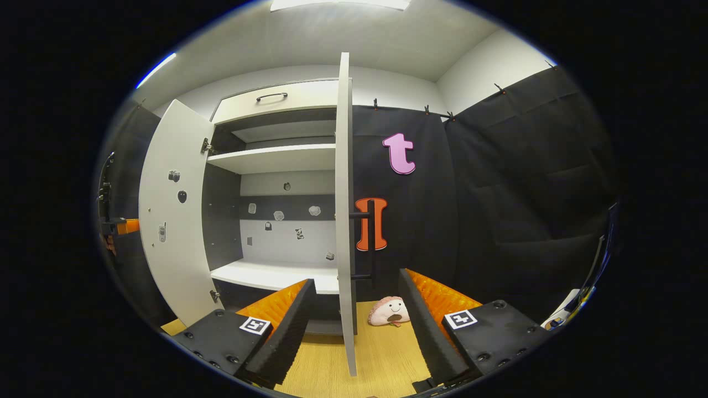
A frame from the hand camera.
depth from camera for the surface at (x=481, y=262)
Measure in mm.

751

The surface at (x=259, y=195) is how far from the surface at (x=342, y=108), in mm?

693

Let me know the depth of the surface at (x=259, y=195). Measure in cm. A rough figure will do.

76

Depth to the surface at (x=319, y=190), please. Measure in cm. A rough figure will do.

78

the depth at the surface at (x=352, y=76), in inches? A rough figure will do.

66

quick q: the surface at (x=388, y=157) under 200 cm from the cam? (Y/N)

Y

